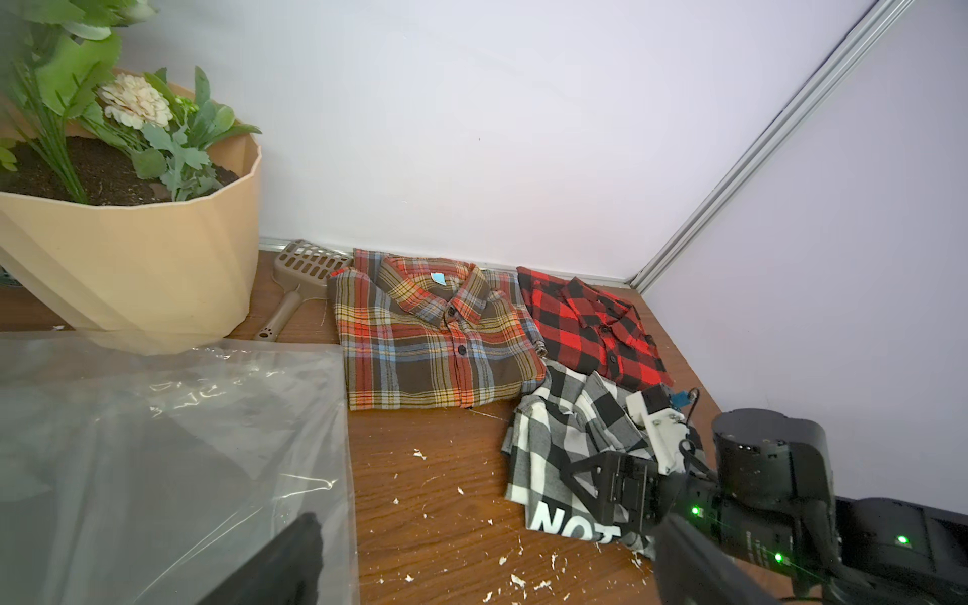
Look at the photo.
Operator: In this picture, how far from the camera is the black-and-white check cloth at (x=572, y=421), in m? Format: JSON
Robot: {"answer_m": 0.463}
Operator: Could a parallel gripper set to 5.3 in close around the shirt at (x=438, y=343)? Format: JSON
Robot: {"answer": false}
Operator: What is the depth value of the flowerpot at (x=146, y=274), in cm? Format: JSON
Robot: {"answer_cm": 26.2}
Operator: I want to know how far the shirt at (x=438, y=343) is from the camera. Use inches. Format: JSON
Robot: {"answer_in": 17.0}
